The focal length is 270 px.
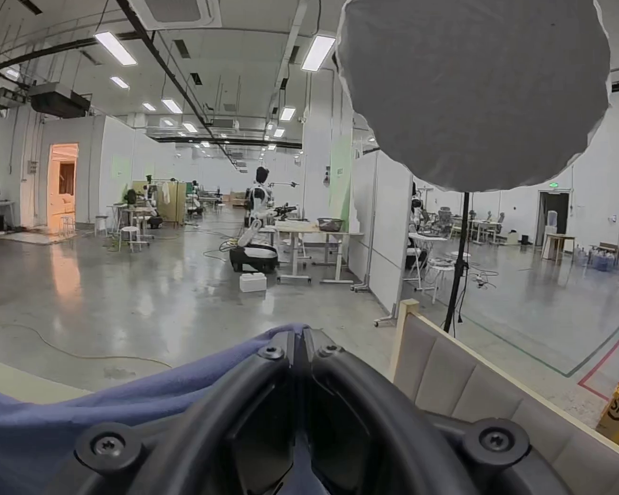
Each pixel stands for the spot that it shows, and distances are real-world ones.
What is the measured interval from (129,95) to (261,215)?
5.892 meters

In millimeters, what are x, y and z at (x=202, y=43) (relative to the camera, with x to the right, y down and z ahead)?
(-2725, -5091, 5150)

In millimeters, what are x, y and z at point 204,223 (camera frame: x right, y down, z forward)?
(-2728, -595, 6620)

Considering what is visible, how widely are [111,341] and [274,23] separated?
6.520m

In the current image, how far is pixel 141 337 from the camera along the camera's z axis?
1889 millimetres

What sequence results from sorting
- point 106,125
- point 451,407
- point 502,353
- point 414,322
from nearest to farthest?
point 451,407, point 414,322, point 502,353, point 106,125

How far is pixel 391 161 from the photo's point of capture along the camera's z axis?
269.1 cm

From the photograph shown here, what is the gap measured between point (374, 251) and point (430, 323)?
2.474 metres

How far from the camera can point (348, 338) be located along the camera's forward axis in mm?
2290

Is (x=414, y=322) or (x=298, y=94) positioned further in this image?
(x=298, y=94)

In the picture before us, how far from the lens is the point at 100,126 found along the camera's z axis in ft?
15.778

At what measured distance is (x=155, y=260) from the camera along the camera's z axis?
412.2 centimetres

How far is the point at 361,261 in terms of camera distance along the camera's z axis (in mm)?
3667

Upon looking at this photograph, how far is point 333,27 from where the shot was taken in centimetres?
473.4

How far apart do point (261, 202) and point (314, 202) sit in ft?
7.027

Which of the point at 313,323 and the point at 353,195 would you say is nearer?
the point at 313,323

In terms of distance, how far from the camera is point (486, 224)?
8225 mm
